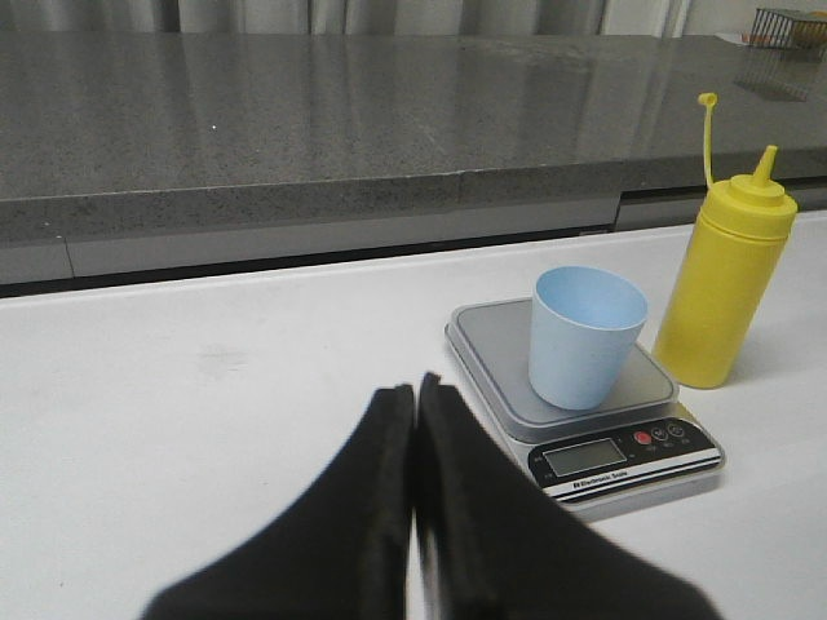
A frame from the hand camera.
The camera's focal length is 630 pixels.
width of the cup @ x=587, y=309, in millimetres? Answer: 64
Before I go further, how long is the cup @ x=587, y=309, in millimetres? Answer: 100
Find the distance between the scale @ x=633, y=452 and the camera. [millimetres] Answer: 445
